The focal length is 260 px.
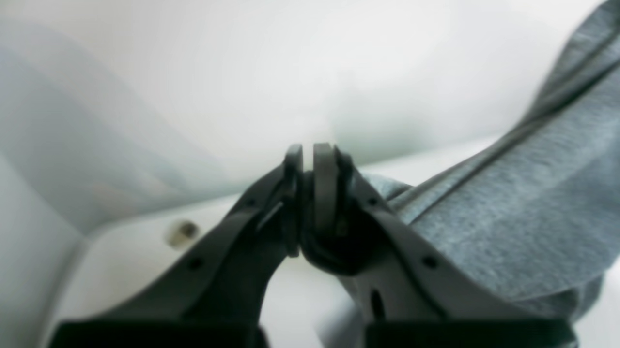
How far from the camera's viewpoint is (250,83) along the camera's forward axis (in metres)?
0.444

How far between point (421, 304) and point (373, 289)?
0.089 ft

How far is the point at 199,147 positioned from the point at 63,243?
386 mm

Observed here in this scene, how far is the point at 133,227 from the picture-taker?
611mm

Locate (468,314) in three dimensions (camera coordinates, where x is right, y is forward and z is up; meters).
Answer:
(0.029, 0.049, -0.026)

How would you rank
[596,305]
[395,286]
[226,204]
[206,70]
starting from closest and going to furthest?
[395,286] < [596,305] < [206,70] < [226,204]

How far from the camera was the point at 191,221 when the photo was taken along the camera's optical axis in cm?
58.9

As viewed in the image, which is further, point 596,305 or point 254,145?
point 254,145

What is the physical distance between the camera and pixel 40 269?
1.693 feet

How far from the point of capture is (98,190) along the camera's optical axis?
555 millimetres

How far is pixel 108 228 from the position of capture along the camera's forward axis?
0.621 m

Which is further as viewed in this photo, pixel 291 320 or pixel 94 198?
pixel 94 198

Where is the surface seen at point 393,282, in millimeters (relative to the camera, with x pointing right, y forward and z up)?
(20, 67, -27)

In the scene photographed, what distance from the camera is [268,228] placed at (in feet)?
0.273

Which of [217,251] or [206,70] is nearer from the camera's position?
[217,251]

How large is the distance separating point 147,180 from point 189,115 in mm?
197

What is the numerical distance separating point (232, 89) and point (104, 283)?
1.479 feet

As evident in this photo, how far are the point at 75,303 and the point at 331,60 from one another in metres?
0.643

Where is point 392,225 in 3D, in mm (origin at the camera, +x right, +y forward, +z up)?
(22, 75, -14)

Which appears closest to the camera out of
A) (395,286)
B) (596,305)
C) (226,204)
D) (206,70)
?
(395,286)

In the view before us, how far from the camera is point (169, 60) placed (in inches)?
15.98

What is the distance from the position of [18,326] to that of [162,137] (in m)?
0.422

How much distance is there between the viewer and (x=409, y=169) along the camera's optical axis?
21.35 inches
